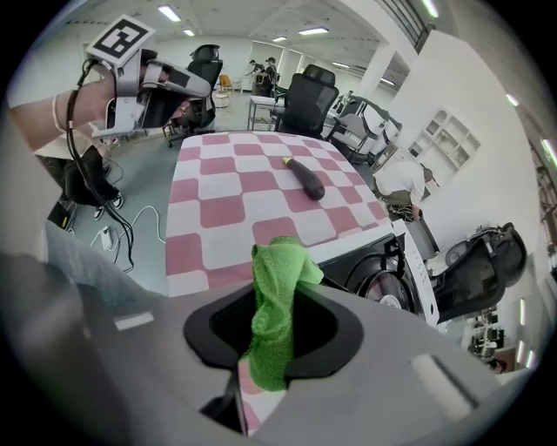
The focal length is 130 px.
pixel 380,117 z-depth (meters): 1.392
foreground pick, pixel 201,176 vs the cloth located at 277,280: cloth located at 277,280
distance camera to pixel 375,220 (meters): 0.335
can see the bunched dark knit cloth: No
